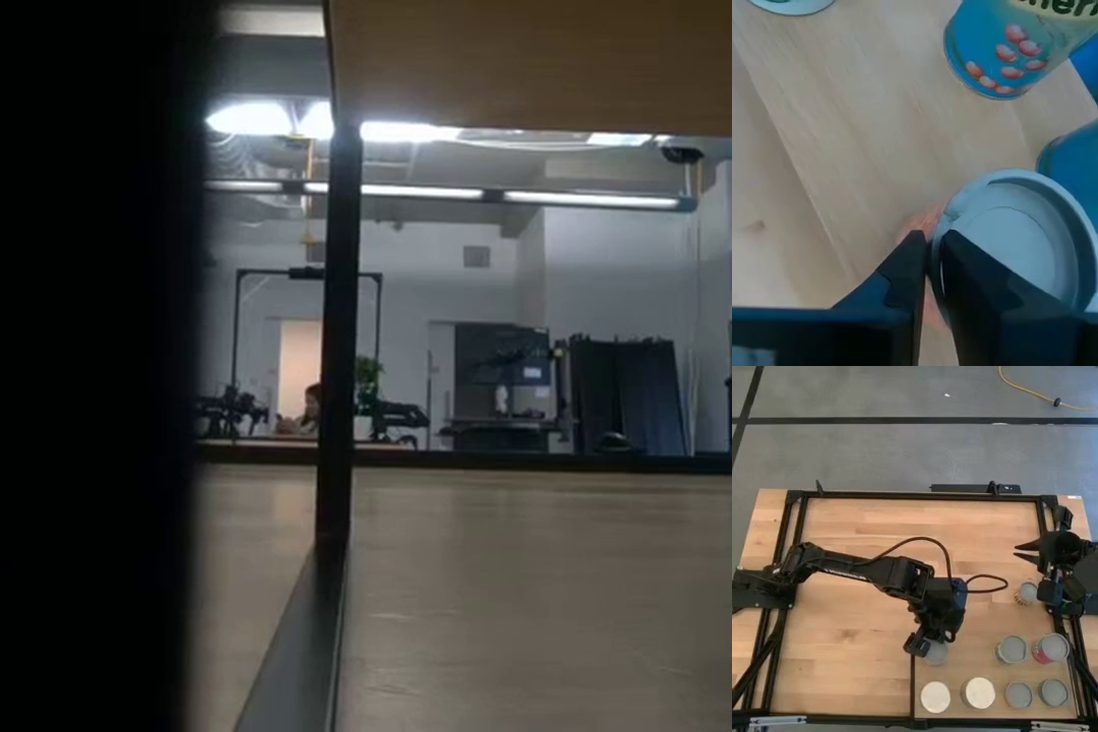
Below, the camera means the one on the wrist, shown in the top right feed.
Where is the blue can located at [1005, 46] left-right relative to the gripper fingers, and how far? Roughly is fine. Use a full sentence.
The off-center distance of the blue can located at [1005, 46] from the gripper centerline is 41 mm to the right.
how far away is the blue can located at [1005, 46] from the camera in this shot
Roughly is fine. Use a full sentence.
The distance between the camera and the blue can located at [1005, 46] comes out to 160 mm.
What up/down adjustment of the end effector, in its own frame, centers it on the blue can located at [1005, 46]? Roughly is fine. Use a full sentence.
The TCP, moving up or down in the tool frame to center on the blue can located at [1005, 46], needs to go 65 mm up.
